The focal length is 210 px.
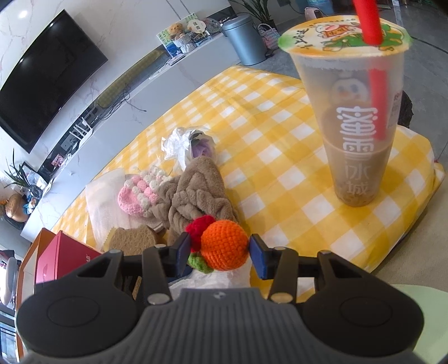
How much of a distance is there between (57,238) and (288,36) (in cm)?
36.4

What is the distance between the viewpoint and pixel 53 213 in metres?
1.655

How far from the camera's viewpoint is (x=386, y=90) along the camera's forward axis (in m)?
0.073

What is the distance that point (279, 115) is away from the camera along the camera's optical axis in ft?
1.030

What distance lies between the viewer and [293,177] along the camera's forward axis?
0.244 metres

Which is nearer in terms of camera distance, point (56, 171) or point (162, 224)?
point (162, 224)

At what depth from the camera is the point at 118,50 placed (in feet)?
4.186

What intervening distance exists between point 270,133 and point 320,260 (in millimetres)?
252

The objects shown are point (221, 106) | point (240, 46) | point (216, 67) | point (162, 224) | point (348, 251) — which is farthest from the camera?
point (216, 67)

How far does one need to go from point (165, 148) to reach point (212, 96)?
20.6cm

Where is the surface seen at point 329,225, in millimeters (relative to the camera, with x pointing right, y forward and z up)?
(111, 192, -38)

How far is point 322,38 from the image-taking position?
8.4 centimetres

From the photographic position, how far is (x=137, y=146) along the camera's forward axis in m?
0.515

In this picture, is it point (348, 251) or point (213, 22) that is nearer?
point (348, 251)

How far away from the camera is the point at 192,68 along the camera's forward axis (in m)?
1.423

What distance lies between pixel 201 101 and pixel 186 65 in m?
1.184

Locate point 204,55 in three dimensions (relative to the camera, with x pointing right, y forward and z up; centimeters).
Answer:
(-12.4, 138.7, 102.6)
